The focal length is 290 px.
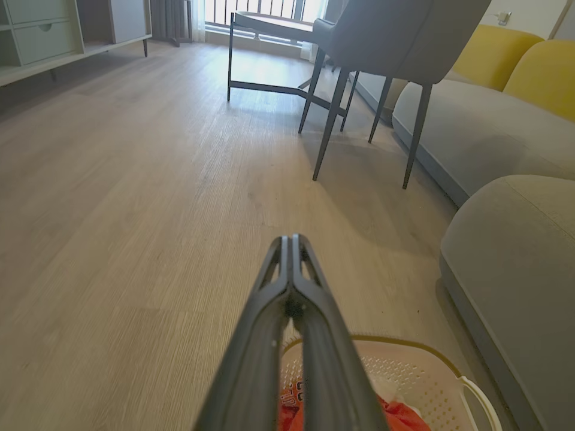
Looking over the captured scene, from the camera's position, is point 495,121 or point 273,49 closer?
point 495,121

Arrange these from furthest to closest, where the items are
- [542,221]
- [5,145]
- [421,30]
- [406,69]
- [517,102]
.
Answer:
[517,102] > [5,145] > [406,69] > [421,30] > [542,221]

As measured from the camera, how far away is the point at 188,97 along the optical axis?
1.741m

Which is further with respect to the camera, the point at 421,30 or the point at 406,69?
the point at 406,69

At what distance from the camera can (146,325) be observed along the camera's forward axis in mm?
595

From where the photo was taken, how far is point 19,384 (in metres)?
0.478

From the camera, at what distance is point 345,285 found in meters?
0.748

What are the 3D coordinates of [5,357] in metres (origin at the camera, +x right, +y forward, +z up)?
(-0.495, 0.510, -0.251)

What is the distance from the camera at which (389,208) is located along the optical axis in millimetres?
1068

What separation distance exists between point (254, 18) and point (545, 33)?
192.4 cm

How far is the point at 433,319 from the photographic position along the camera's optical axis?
2.283 ft

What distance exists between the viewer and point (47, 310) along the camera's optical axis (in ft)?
1.947

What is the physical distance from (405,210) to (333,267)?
1.469 feet

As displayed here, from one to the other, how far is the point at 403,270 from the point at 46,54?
177.5cm

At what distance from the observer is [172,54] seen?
101.74 inches

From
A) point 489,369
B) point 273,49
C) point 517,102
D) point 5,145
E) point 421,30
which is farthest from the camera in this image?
point 273,49

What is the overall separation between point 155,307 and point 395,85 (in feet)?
5.742

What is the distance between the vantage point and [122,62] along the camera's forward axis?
2167 mm

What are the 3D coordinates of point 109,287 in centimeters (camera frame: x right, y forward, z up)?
(-39.3, 65.7, -15.9)

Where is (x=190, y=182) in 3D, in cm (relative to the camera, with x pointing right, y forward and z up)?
(-33.9, 103.3, 11.9)

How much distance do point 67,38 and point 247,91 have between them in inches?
39.70

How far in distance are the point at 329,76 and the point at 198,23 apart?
182.0 centimetres

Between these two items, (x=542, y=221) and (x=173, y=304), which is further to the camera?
(x=173, y=304)
